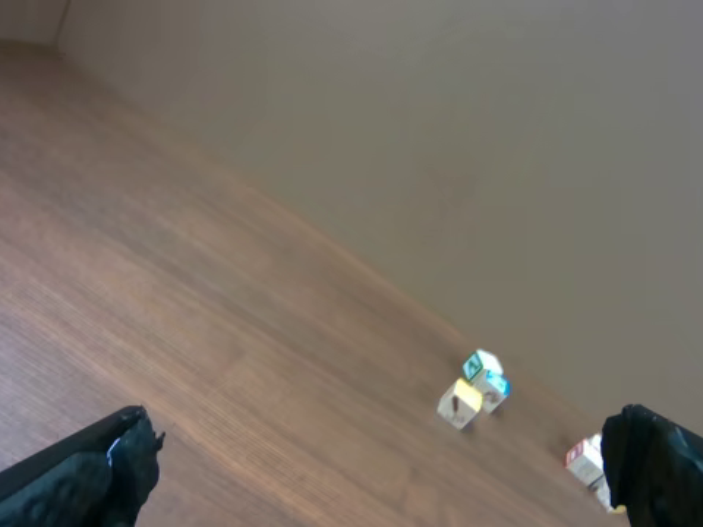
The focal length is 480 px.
Q1. How far does the camera sit from the surface at x=157, y=501, in cm? Number only.
A1. 26

Q2. Say whether the surface at x=179, y=144 is located less than 100 centimeters from the camera that shot this. Reply YES or NO.
A2. YES

Q3. Is the camera closer to the surface at x=51, y=154 than to the surface at x=526, y=230? Reply YES or NO.
A3. YES

Q4. Find the distance between the surface at x=463, y=170 and the surface at x=32, y=246. Measure in cm. Number only.
A4. 44

Q5. What's the distance to the surface at x=32, y=246 from the camera position, in cm? Number only.
A5. 36

Q6. 40 centimeters: is the surface at x=463, y=170 farther than that from the camera? Reply YES or NO.
A6. YES

